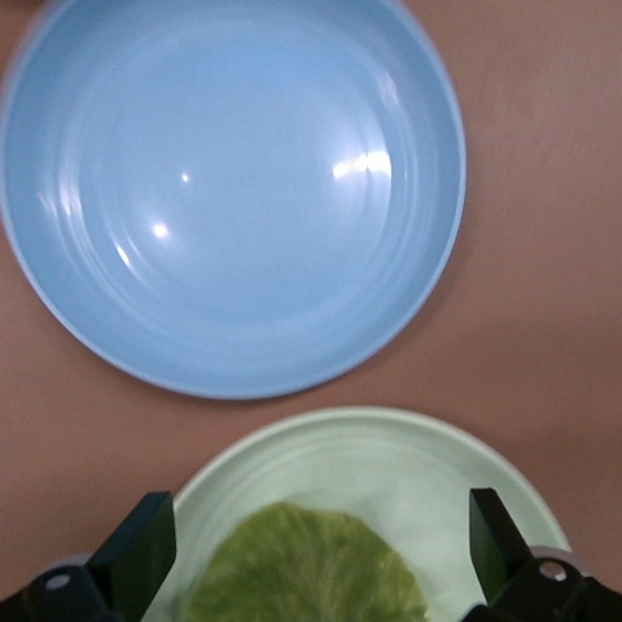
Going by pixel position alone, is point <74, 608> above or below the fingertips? below
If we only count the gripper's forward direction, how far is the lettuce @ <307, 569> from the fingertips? 4.4 cm
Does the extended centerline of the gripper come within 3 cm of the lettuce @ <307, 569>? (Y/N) N
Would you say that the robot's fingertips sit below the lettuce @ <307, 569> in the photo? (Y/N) N
